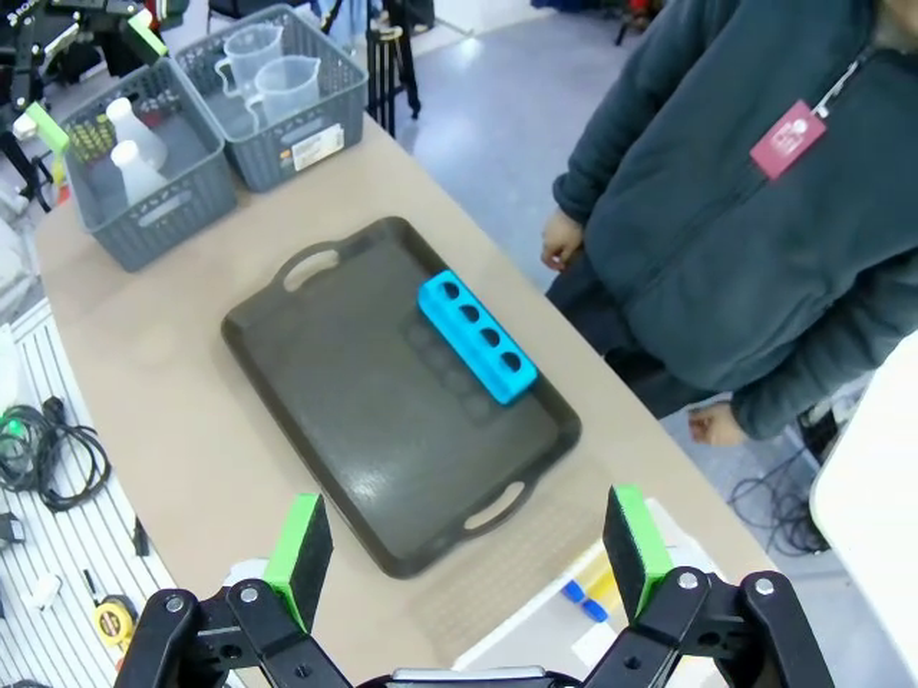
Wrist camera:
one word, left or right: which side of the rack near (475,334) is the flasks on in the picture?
left

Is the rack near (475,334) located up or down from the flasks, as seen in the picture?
down

